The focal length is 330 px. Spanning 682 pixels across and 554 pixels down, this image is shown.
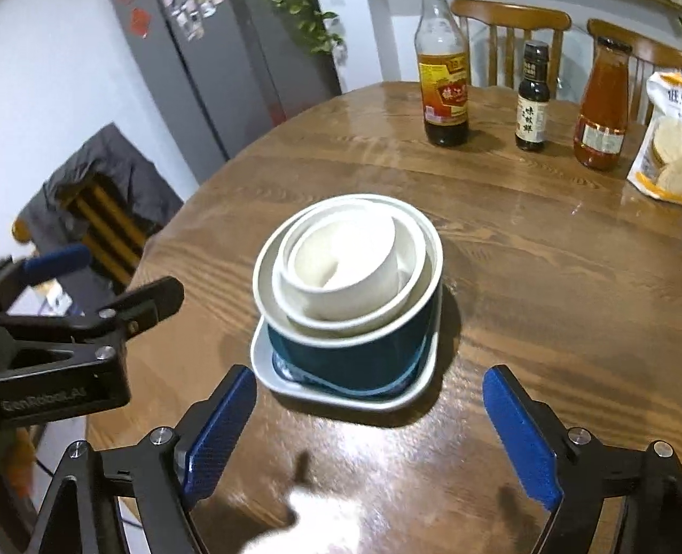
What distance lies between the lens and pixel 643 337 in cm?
19.1

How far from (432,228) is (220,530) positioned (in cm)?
28.7

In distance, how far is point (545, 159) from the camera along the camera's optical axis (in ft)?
1.17

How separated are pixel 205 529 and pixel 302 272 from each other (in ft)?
0.73

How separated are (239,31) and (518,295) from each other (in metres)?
1.18

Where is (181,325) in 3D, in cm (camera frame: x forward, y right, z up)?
(32.6, -17.4, -5.2)

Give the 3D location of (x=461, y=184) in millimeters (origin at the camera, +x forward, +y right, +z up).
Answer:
(355, 139, 108)

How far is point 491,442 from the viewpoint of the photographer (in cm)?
19.0

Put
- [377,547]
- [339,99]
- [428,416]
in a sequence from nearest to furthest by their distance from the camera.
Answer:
[377,547] → [428,416] → [339,99]

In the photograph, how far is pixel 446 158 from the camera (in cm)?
39.4

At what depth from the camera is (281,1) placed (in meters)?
0.88

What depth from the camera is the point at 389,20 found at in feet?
3.58

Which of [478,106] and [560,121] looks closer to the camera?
[560,121]

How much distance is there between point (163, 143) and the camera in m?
1.59

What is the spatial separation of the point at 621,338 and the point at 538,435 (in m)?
0.23

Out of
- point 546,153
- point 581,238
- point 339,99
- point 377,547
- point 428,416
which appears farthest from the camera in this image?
point 339,99

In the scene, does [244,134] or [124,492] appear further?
[244,134]

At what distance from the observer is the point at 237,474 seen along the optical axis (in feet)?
0.71

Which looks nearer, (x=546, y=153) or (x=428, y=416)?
(x=428, y=416)

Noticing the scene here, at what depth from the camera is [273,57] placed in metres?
1.03

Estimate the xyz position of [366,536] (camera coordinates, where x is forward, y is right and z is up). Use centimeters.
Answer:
(17.1, 1.3, -17.4)

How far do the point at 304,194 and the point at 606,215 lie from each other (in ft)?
1.22

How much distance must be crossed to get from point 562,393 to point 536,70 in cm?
35.4
